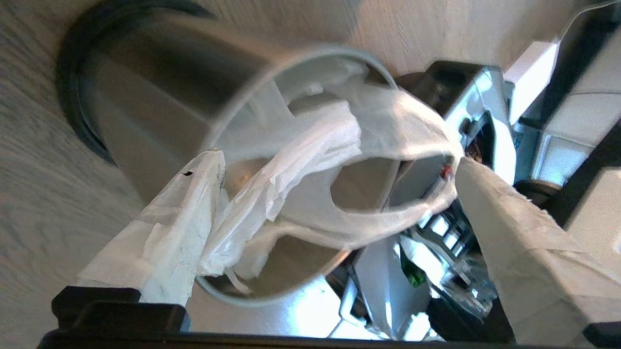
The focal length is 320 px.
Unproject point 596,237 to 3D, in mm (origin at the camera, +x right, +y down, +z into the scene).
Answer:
(347, 69, 376)

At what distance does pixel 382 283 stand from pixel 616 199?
14.07 inches

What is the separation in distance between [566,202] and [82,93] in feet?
2.047

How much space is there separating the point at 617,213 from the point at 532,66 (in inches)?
38.41

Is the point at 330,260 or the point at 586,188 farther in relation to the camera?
the point at 586,188

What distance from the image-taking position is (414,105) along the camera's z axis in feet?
0.756

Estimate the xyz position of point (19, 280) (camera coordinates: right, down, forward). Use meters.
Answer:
(-0.373, 0.129, 0.406)

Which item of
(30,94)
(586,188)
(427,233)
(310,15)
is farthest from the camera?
(427,233)

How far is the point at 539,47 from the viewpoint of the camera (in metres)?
1.160

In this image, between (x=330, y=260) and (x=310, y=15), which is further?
(x=310, y=15)

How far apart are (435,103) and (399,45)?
336 millimetres

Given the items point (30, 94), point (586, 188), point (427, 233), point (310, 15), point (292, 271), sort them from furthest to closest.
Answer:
point (427, 233)
point (310, 15)
point (586, 188)
point (30, 94)
point (292, 271)

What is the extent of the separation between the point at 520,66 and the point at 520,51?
0.313 ft

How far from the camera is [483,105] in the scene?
522 millimetres

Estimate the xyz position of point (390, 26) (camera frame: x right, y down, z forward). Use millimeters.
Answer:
(179, -336, 684)

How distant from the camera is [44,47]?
0.335 m

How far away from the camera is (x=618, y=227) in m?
0.369

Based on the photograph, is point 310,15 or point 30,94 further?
point 310,15

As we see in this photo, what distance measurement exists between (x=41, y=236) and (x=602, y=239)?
694 mm

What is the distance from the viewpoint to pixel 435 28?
797mm

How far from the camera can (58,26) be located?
13.18 inches

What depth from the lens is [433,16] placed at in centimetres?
76.9

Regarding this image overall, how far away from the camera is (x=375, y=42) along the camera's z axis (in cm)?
67.4
